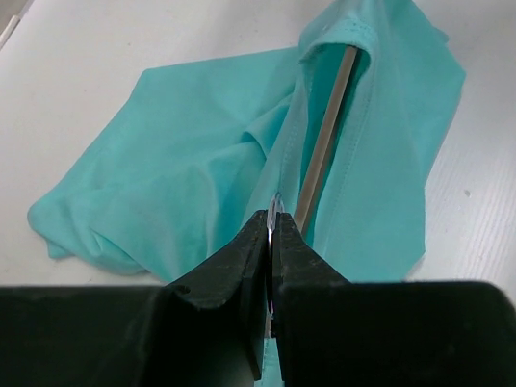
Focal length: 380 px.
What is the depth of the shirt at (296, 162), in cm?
38.7
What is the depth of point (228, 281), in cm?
8.1
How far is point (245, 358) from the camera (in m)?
0.07
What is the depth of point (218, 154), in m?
0.36
